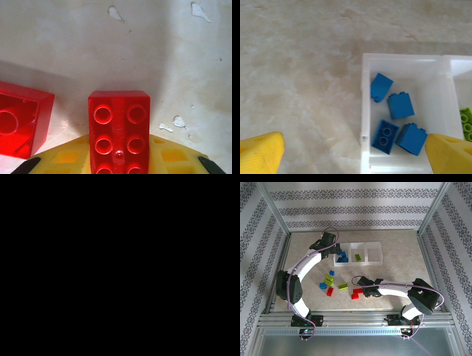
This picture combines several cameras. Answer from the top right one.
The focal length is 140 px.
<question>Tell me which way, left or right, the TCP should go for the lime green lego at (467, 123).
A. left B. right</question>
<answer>B.</answer>
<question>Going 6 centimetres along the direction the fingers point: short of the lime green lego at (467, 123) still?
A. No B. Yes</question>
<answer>B.</answer>
